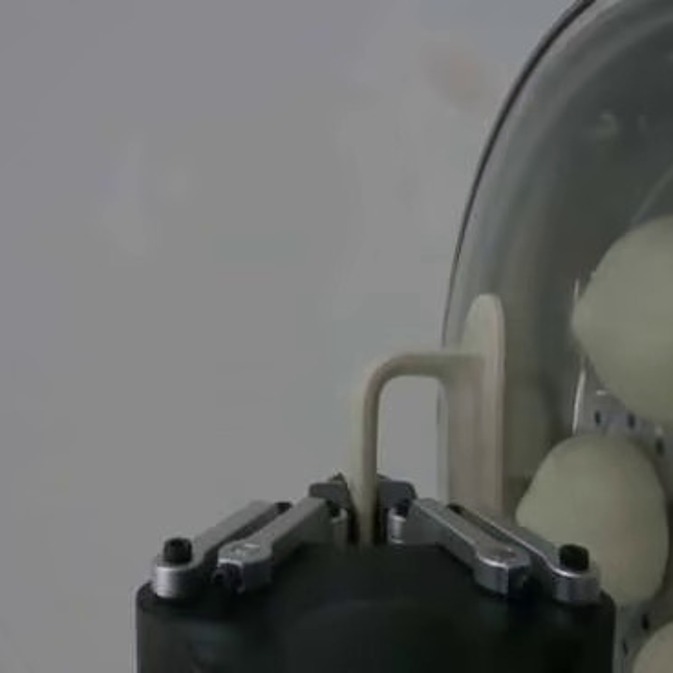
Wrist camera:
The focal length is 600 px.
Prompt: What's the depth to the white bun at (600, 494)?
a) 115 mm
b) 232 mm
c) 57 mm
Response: b)

